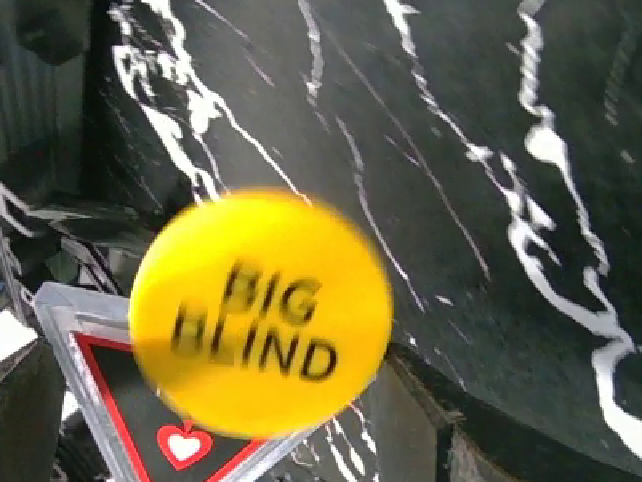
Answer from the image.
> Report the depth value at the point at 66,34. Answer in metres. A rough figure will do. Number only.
0.19
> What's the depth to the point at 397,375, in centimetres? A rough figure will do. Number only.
12
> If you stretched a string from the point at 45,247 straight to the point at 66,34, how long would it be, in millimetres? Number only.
128
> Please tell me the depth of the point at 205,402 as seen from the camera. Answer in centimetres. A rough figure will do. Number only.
12
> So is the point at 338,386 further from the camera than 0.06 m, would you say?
Yes
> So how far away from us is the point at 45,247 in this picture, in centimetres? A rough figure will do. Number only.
30
